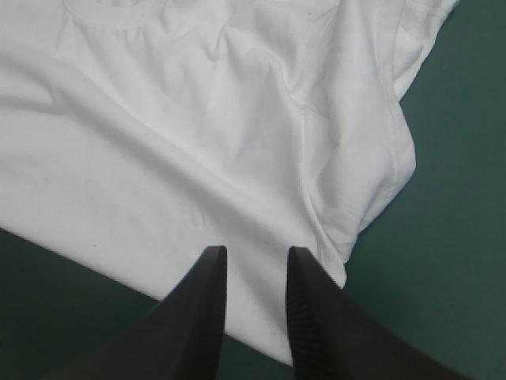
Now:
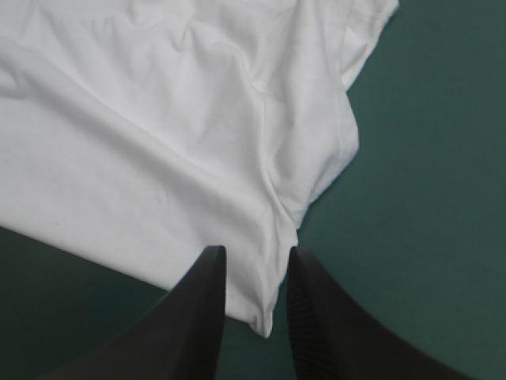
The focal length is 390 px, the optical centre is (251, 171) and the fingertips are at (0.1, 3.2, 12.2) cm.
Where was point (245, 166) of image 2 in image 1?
[285, 190]
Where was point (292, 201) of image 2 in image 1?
[339, 231]
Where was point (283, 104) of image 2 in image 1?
[326, 118]
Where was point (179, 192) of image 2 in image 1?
[216, 216]
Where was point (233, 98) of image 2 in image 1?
[271, 113]
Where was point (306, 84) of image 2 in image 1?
[352, 97]
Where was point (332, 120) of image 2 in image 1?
[383, 138]
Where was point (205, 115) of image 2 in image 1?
[242, 132]
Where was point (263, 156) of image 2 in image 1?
[305, 179]
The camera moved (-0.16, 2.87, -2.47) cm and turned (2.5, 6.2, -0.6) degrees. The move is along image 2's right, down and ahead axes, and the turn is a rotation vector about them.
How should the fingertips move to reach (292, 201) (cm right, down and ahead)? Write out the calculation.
In image 1: (339, 231)
Lens distortion: small
Without the rotation = (339, 231) rotated by (-2.5, -6.2, 0.6) degrees = (295, 248)
Parallax in y = 248 - 201 = 47 px
Pixels from centre = 248 - 171 = 77 px
Depth = (focal length * move down - pixels from centre * move ahead) / parallax = (390 * 2.87 - 77 * (-2.47)) / 47 = (1119.3 - (-190.19)) / 47 = 1309.49 / 47 = 27.9 cm
Right of the camera = (x - centre x) * depth / focal length = (292 - 251) * 27.9 / 390 = 2.9 cm
Down from the camera = (y - centre y) * depth / focal length = (201 - 171) * 27.9 / 390 = 2.1 cm
Offset = (right, down, depth) - fingertips = (2.9, 2.1, 27.9) - (0.1, 3.2, 12.2) = (2.8, -1.1, 15.7) cm
Would closing now pinch that exact spot? no
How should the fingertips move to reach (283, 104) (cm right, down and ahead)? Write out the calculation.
In image 1: (326, 118)
Lens distortion: small
Without the rotation = (326, 118) rotated by (-2.5, -6.2, 0.6) degrees = (283, 136)
Parallax in y = 136 - 104 = 32 px
Pixels from centre = 136 - 171 = -35 px
Depth = (focal length * move down - pixels from centre * move ahead) / parallax = (390 * 2.87 - (-35) * (-2.47)) / 32 = (1119.3 - 86.45) / 32 = 1032.85 / 32 = 32.3 cm
Right of the camera = (x - centre x) * depth / focal length = (283 - 251) * 32.3 / 390 = 2.7 cm
Down from the camera = (y - centre y) * depth / focal length = (104 - 171) * 32.3 / 390 = -5.5 cm
Offset = (right, down, depth) - fingertips = (2.7, -5.5, 32.3) - (0.1, 3.2, 12.2) = (2.6, -8.7, 20.1) cm
Would closing now pinch that exact spot? no
